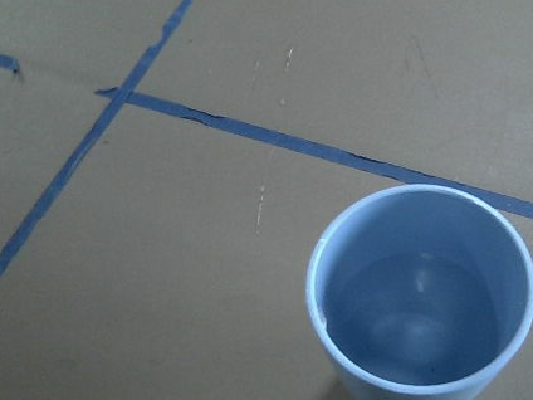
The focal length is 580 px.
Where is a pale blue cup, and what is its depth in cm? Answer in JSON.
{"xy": [421, 286], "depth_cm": 27.1}
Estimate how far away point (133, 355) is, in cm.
30.3
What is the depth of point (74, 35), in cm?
40.7
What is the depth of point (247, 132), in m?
0.363
